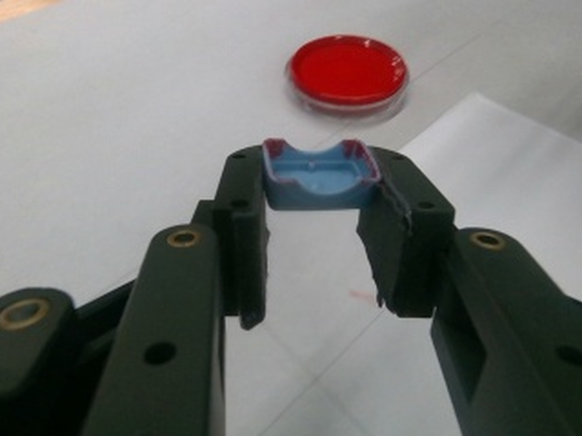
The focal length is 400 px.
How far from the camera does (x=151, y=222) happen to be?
0.20 m

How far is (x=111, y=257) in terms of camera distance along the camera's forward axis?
0.618 ft

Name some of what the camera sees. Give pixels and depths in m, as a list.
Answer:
- small blue plastic shell (321, 173): 0.085 m
- red dish (346, 71): 0.259 m

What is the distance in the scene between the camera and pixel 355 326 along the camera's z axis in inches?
6.57

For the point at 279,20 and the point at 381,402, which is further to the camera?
the point at 279,20

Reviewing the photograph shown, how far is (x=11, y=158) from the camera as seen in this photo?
230mm

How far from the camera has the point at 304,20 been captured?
0.33 metres

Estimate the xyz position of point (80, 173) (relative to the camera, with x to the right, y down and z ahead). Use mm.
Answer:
(-119, -25, 222)

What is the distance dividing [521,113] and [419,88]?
65mm

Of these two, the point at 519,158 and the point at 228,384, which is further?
the point at 519,158

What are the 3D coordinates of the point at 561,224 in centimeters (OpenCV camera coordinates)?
(13.6, 0.3, 19.8)

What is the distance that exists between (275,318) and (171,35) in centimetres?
25.5

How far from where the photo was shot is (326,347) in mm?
162

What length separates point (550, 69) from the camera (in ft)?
0.92

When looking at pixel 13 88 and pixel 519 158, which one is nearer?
pixel 519 158

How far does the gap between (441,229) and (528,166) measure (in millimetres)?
194

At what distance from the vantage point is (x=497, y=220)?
0.656ft
